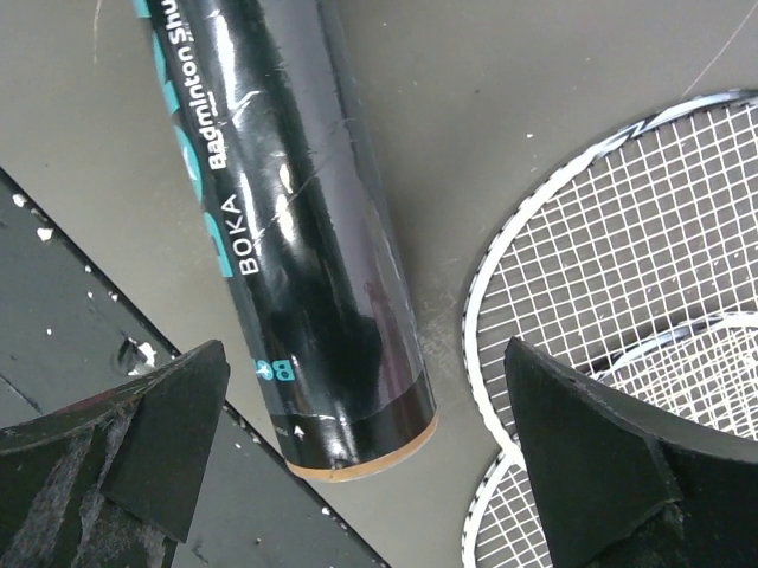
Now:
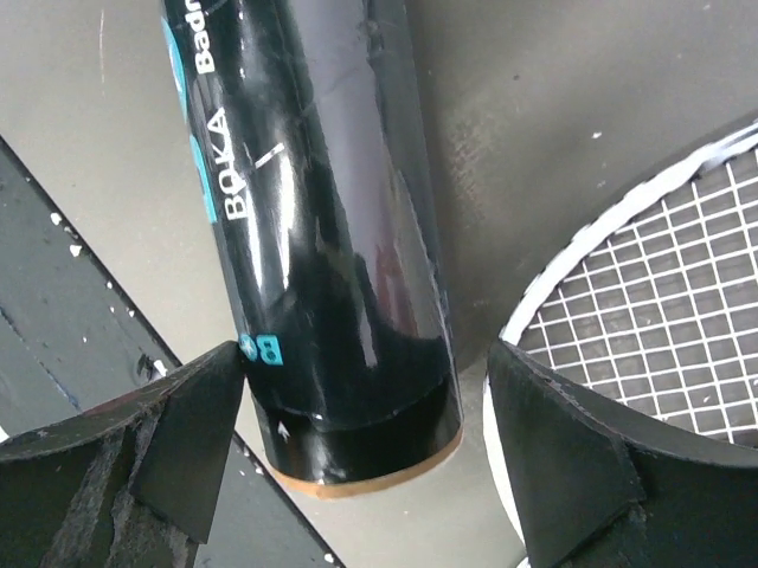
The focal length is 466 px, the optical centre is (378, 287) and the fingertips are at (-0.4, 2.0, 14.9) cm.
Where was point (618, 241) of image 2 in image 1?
[548, 208]
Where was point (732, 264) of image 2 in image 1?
[612, 222]
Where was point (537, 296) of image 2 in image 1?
[498, 251]
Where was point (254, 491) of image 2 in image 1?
[250, 462]
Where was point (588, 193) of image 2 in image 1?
[525, 175]
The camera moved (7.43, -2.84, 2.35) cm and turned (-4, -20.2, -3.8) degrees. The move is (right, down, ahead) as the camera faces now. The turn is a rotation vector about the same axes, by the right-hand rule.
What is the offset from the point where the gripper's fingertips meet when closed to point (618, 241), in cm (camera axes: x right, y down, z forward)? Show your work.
Match in image 1: (548, 208)
Lens distortion: small
Without the rotation = (548, 208) rotated by (4, 20.2, 3.8) degrees = (786, 172)
Disparity in x = 786 - 618 = 168 px
Pixels from centre = 786 - 378 = 408 px
Depth = (focal length * move right - pixels from centre * move ahead) / disparity = (466 * 7.43 - 408 * 2.35) / 168 = (3462.38 - 958.8) / 168 = 2503.58 / 168 = 14.9 cm
Right of the camera = (x - centre x) * depth / focal length = (618 - 378) * 14.9 / 466 = 7.7 cm
Down from the camera = (y - centre y) * depth / focal length = (241 - 287) * 14.9 / 466 = -1.5 cm
From the fingertips = (right, down, depth) - fingertips = (7.7, -1.5, 14.9) - (-0.4, 2.0, 14.9) = (8.1, -3.5, 0.0) cm
Between the fingers? no
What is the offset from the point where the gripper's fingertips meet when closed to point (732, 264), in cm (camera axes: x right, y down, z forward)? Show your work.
Match in image 1: (612, 222)
Lens distortion: small
Without the rotation = (612, 222) rotated by (4, 20.2, 3.8) degrees = (888, 190)
Disparity in x = 888 - 732 = 156 px
Pixels from centre = 888 - 378 = 510 px
Depth = (focal length * move right - pixels from centre * move ahead) / disparity = (466 * 7.43 - 510 * 2.35) / 156 = (3462.38 - 1198.5) / 156 = 2263.88 / 156 = 14.5 cm
Right of the camera ~ 11.2 cm
Down from the camera ~ -0.7 cm
From the fingertips = (right, down, depth) - fingertips = (11.2, -0.7, 14.5) - (-0.4, 2.0, 14.9) = (11.6, -2.7, -0.4) cm
Between the fingers? no
